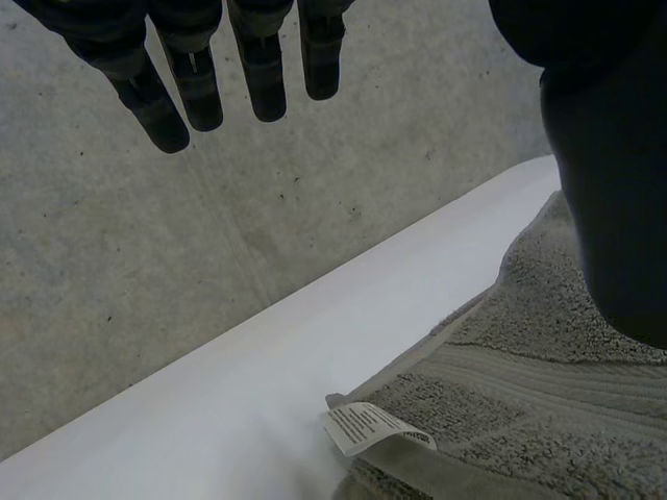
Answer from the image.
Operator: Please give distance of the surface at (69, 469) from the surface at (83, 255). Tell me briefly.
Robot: I get 27.0 centimeters.
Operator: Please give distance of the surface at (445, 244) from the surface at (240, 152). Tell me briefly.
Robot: I get 34.4 centimeters.
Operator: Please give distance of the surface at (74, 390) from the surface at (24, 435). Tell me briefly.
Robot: I get 7.5 centimeters.
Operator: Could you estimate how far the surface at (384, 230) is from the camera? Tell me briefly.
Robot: The depth is 75.9 centimeters.
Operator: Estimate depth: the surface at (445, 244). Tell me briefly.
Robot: Somewhere near 57.0 centimeters.
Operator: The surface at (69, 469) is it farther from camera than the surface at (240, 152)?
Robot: No
